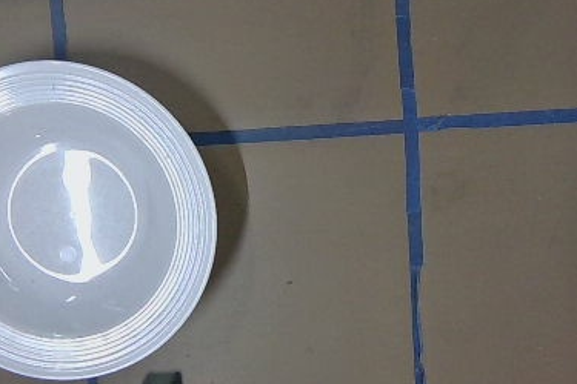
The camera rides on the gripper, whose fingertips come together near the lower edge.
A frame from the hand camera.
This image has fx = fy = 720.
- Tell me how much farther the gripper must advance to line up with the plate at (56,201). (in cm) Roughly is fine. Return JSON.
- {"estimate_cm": 35}
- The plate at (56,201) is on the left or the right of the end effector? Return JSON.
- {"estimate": "left"}
